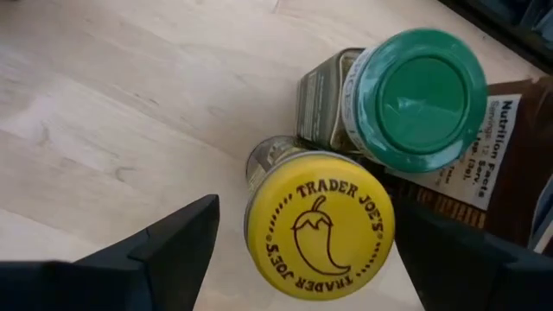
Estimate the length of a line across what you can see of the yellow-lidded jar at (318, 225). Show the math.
Real size ≈ 4.8 cm
Opposite edges: (244, 225), (394, 225)
Apparent size = 394 − 244 = 150 px
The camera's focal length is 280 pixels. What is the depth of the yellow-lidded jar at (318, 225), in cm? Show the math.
Depth = focal length × real size / apparent size = 280 × 4.8 / 150 = 9.0 cm
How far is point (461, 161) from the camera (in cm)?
10.8
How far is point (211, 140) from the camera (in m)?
0.186
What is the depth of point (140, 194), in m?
0.186
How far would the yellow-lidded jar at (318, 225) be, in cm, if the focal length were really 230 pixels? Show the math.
Depth = focal length × real size / apparent size = 230 × 4.8 / 150 = 7.4 cm
